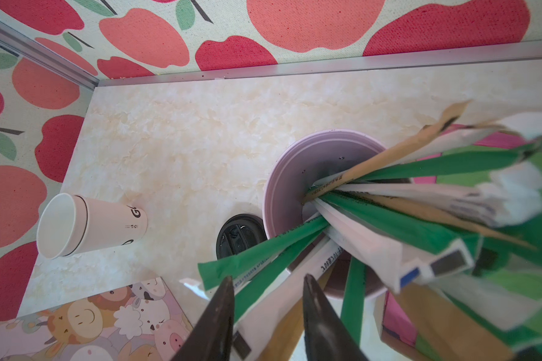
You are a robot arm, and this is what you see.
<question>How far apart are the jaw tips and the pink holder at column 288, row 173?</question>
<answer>9.8 cm</answer>
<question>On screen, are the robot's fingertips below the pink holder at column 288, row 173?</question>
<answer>yes</answer>
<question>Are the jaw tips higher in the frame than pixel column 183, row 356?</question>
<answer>yes</answer>
